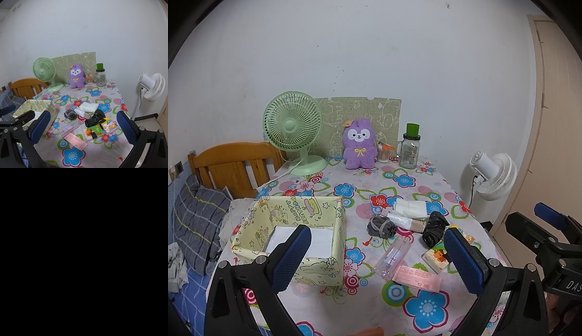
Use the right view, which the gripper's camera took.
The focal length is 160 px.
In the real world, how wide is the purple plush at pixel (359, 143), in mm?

roughly 130 millimeters

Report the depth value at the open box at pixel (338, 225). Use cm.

roughly 25 centimeters

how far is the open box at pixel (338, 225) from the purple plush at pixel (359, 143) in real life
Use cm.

roughly 43 centimeters

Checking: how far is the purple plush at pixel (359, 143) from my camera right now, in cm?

roughly 62 centimeters

